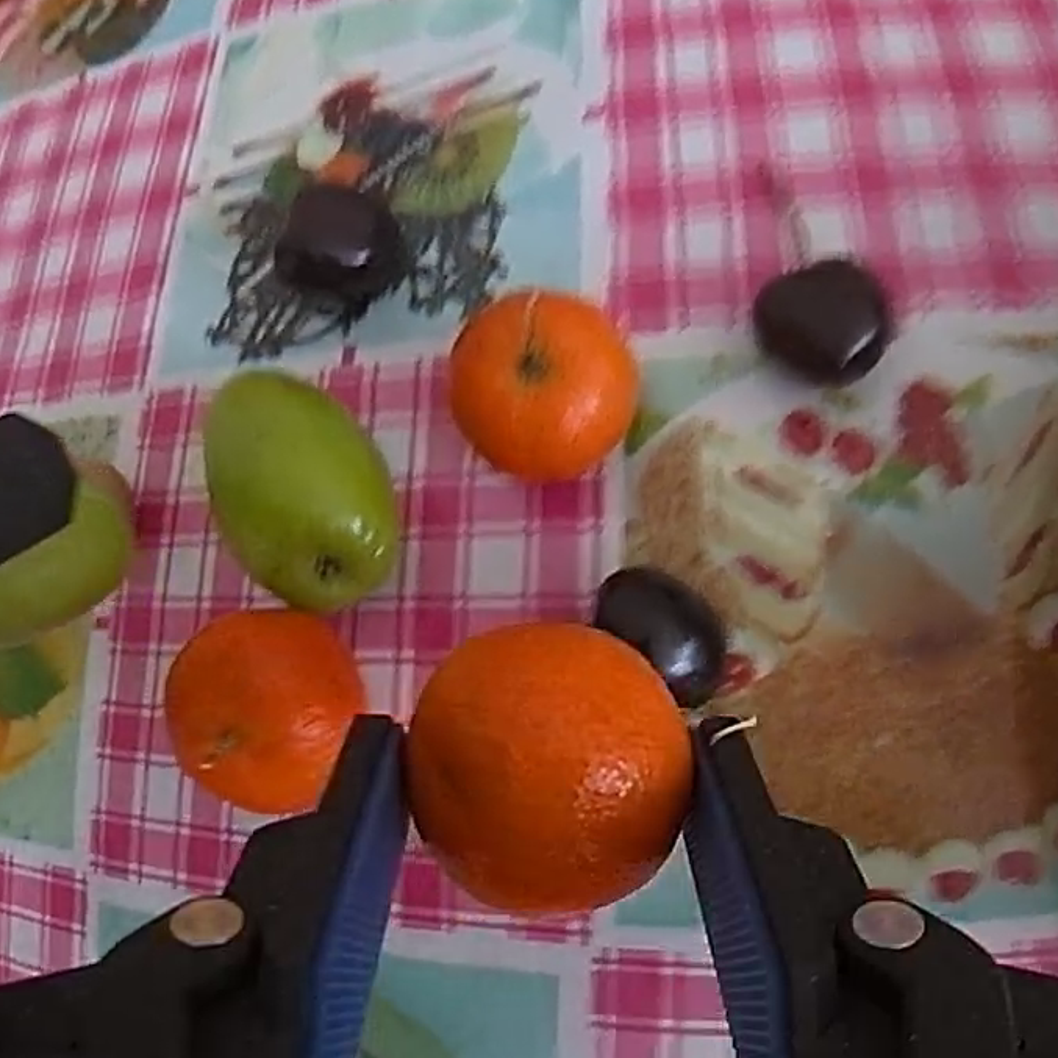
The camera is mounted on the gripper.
Would the lens need a shorter focus distance for the green fruit near (294, 471) than for the orange near (546, 760)?
Answer:
no
Suppose the picture is spun 180°: on which side of the orange near (546, 760) does the green fruit near (294, 471) land, right or left?
Answer:
right
If an outpainting tool extended the scene outward past the orange near (546, 760), away from the green fruit near (294, 471), which border would grow, left or right?
Answer:
right
Is it false that the green fruit near (294, 471) is closer to the camera than the orange near (546, 760)?
Answer:
yes
If detections are sorted by top-left-origin y in ascending order, which comes first, the orange near (546, 760) or the green fruit near (294, 471)?
Answer:
the green fruit
